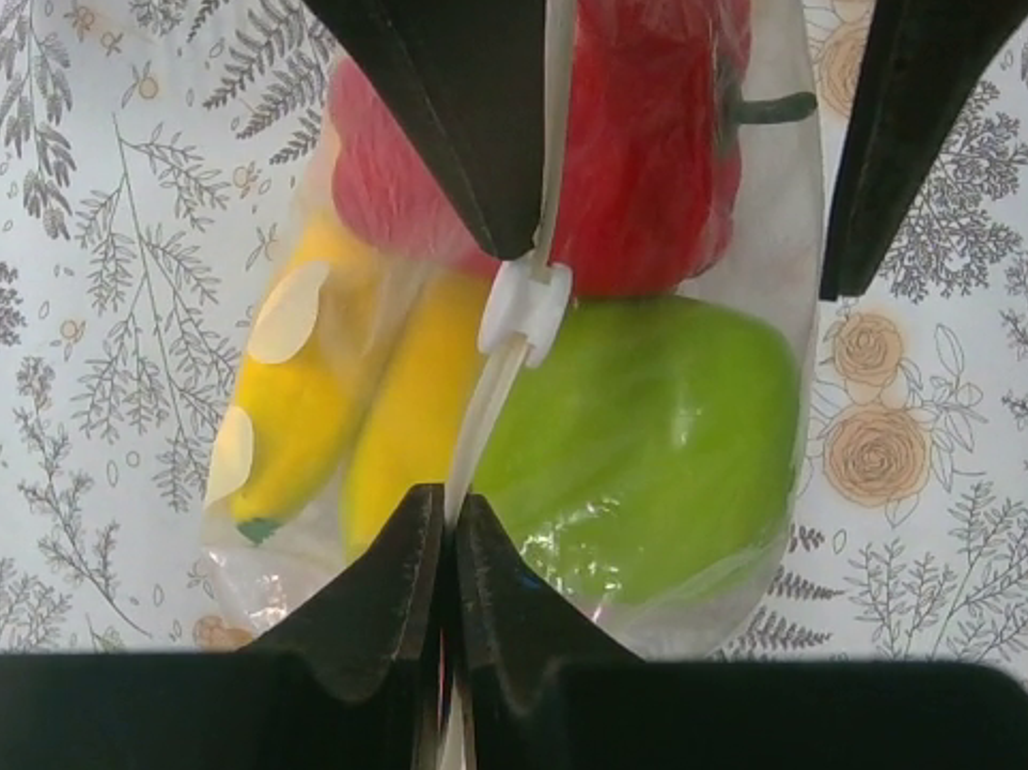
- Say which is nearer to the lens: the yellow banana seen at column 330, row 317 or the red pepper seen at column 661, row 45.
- The red pepper.
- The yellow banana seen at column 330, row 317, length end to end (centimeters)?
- 7.2cm.
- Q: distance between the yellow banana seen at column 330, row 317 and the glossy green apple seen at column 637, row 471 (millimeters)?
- 77mm.
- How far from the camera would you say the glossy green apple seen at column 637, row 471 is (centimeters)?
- 18.1cm.
